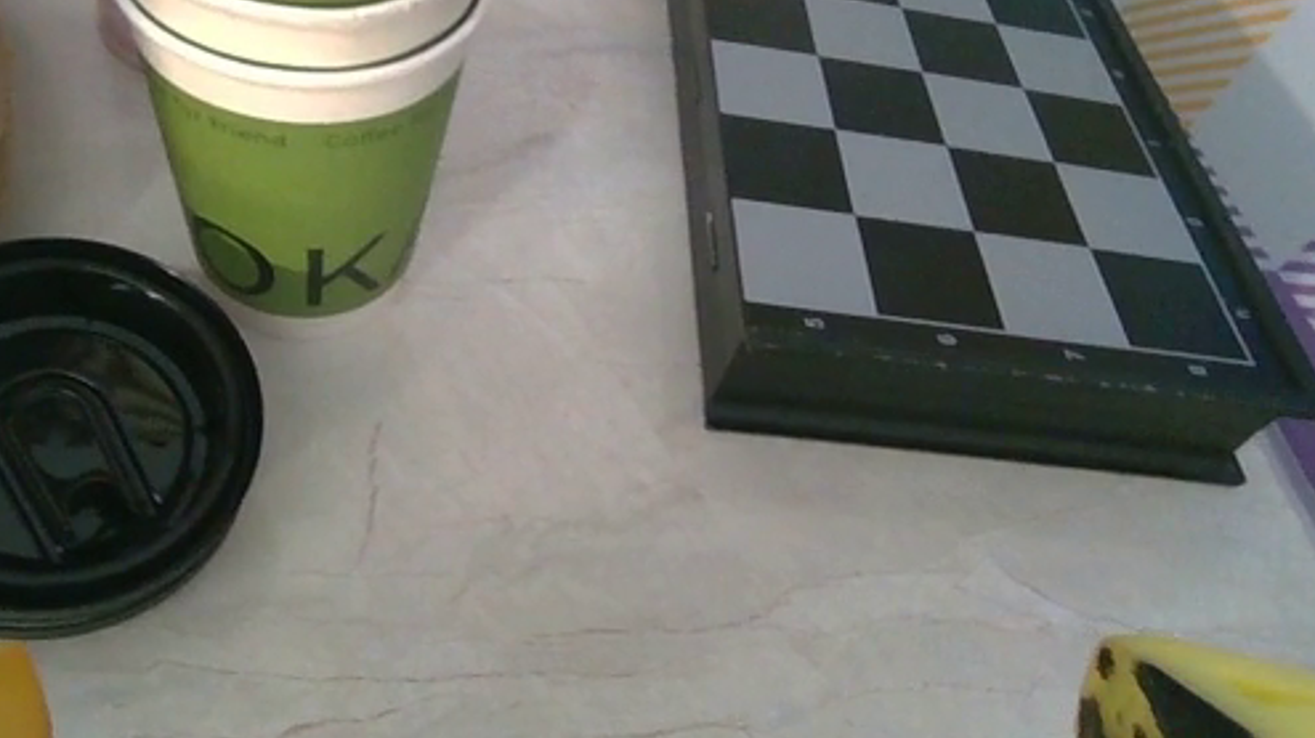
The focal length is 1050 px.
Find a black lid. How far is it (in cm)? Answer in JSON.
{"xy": [41, 418], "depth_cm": 24.9}
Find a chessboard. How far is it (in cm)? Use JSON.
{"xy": [968, 245], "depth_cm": 32.6}
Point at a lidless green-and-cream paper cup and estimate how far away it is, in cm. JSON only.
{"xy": [301, 165], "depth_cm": 24.3}
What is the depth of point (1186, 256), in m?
0.341
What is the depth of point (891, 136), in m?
0.354
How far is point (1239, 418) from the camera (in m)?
0.313
